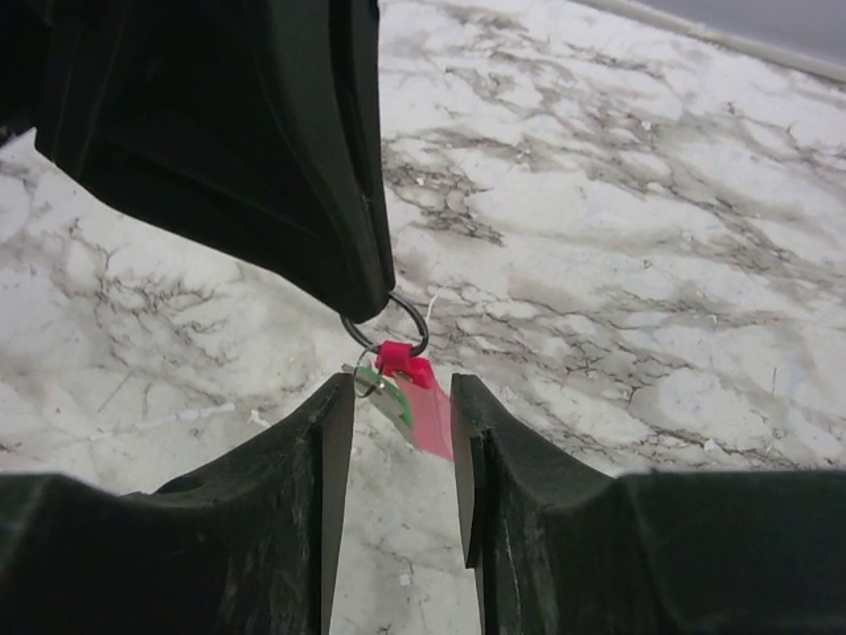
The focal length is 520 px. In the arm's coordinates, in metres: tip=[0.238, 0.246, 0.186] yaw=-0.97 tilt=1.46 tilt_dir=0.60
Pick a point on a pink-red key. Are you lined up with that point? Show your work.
Pink-red key: at (430, 422)
Spot straight below the gripper: (424, 517)
Gap right in the picture ≈ 0.007 m
Gap up in the picture ≈ 0.014 m
Picture right, in the arm's axes = (cos(yaw), sin(yaw)) = (cos(-0.97), sin(-0.97)) = (0.565, -0.825)
Picture up, in the arm's axes = (-sin(yaw), cos(yaw)) = (0.825, 0.565)
Move = gap right * picture right + gap up * picture up = 0.007 * (0.565, -0.825) + 0.014 * (0.825, 0.565) = (0.016, 0.002) m
Target = tip + move = (0.238, 0.246) + (0.016, 0.002) = (0.254, 0.248) m
Length of the move = sqrt(0.016^2 + 0.002^2) = 0.016 m
Lined up (within 0.02 m)? 0.016 < 0.02, so yes
